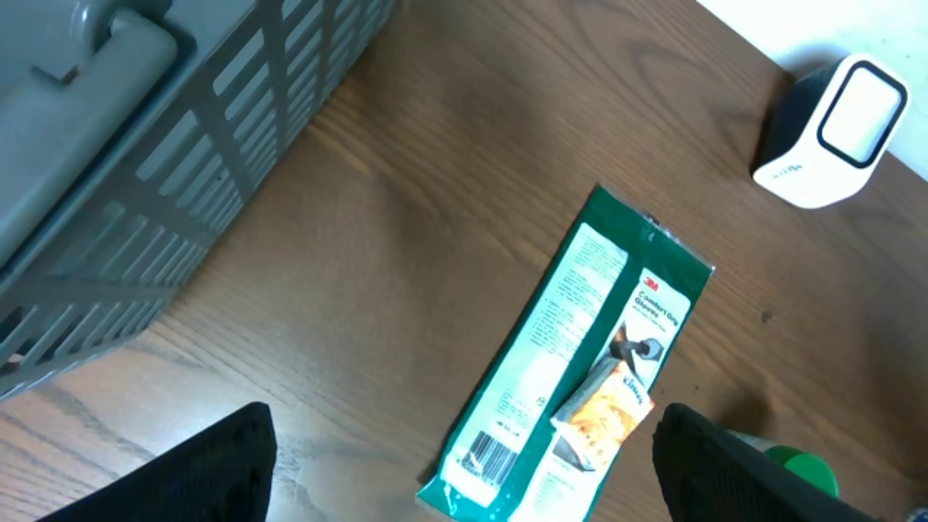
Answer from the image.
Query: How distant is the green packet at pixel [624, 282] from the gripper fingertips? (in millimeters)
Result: Around 349 mm.
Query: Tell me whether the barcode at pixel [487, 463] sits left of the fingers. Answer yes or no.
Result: No.
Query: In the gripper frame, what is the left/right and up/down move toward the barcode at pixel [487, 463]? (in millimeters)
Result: 16 mm right, 224 mm down.
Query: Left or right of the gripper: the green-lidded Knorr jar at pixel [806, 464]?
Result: Right.
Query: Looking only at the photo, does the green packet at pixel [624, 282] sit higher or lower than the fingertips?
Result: Higher.
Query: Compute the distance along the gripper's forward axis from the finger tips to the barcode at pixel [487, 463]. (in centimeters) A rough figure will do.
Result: Around 18 cm.
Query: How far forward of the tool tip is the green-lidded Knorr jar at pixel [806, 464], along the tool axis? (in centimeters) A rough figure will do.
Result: Around 18 cm.
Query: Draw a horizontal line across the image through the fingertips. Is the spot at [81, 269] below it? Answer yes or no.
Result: No.
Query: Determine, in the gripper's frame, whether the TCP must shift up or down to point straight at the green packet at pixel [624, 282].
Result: Down.
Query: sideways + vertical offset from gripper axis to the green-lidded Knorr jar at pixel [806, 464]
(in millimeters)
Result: 262 mm right, 226 mm down.
